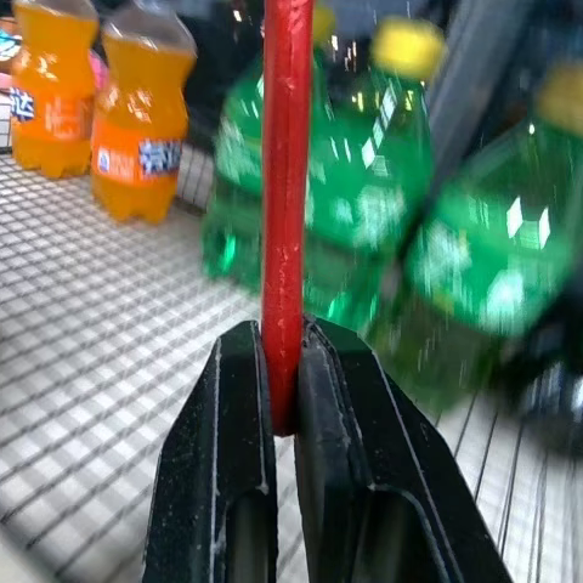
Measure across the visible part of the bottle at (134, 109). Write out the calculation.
Physical size ~ 5.6 cm
Edge pixels: (97, 106), (186, 114)
Size in pixels = sqrt((186 - 97)**2 + (114 - 106)**2) = 89 px
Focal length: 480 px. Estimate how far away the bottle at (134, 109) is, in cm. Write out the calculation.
Depth = focal length * physical size / size in pixels = 480 * 5.6 / 89 = 30.2 cm
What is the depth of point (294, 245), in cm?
7.8
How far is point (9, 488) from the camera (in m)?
0.153
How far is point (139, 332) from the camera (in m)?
0.237
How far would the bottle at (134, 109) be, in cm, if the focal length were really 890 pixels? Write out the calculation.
Depth = focal length * physical size / size in pixels = 890 * 5.6 / 89 = 56.0 cm
